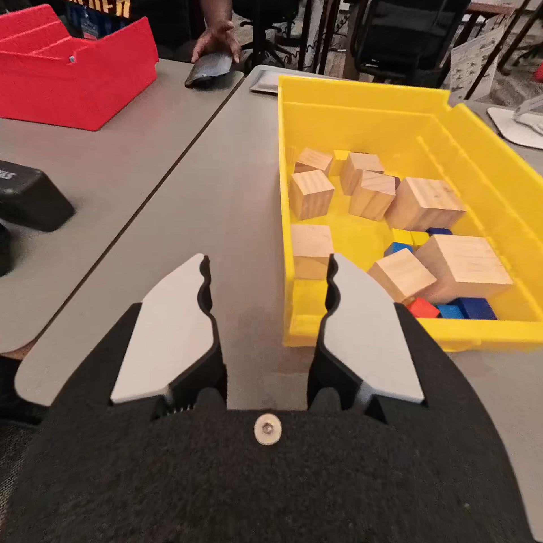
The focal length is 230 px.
Ranking the grey table seen at (235, 188) and the cubes seen at (423, 202) by distance from the camera, which comes out farther?
the grey table

If I'm looking through this camera, how far away is the point at (406, 340) (mm)?
74 mm

For this image, is the camera closer to the red box seen at (73, 73) or not, when compared with the point at (251, 406)?
no

Estimate how far from the lens the yellow box seen at (364, 94) is. Give it in mm.
272 mm

